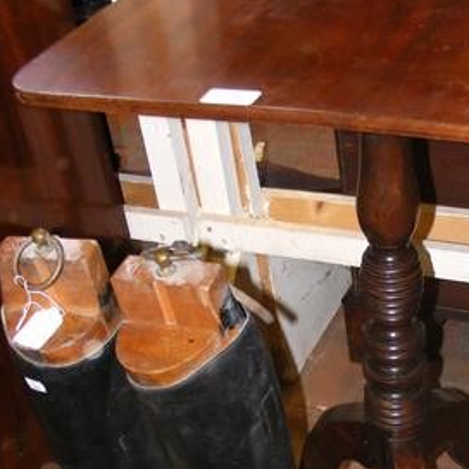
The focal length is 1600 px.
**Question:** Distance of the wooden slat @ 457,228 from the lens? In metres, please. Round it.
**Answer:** 2.2

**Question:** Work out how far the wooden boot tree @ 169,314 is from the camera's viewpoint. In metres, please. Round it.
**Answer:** 1.7

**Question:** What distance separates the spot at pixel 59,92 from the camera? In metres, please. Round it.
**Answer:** 1.6

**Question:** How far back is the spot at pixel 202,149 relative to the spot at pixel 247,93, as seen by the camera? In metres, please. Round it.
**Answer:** 0.7

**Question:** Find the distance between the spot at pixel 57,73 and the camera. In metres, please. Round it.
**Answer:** 1.6

